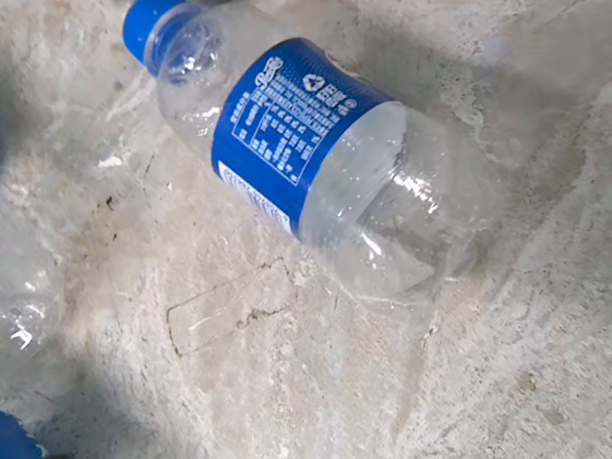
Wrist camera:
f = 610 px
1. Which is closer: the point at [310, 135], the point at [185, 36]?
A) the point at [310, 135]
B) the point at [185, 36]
A) the point at [310, 135]
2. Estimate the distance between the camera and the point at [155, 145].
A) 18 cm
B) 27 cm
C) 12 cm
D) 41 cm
B) 27 cm
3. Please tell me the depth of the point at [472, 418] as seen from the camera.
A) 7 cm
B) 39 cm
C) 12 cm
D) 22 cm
D) 22 cm
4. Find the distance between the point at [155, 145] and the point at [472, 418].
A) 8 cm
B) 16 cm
B) 16 cm
